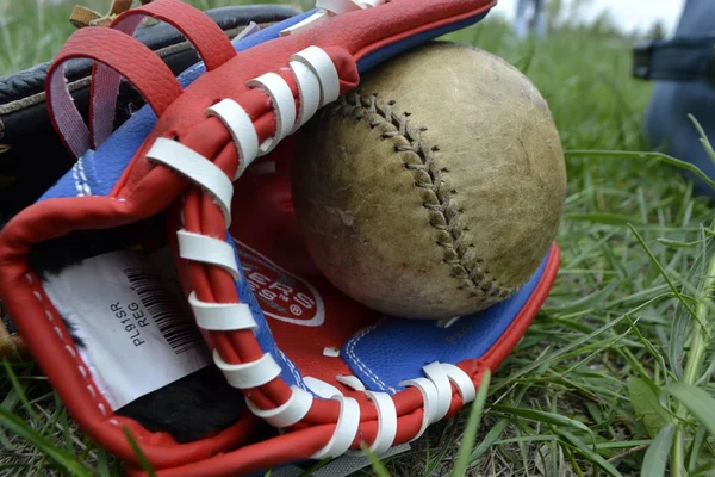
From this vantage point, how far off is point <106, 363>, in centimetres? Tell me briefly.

The camera is 23.4 cm from point <106, 363>.

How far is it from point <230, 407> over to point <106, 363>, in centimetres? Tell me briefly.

Roughly 3.3 cm.

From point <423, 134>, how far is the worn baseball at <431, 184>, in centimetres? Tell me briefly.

1.3 cm or so.

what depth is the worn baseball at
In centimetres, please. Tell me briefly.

The depth is 25.1 cm.

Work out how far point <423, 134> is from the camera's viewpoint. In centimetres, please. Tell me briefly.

25.3 cm, roughly.

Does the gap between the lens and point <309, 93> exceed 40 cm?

no

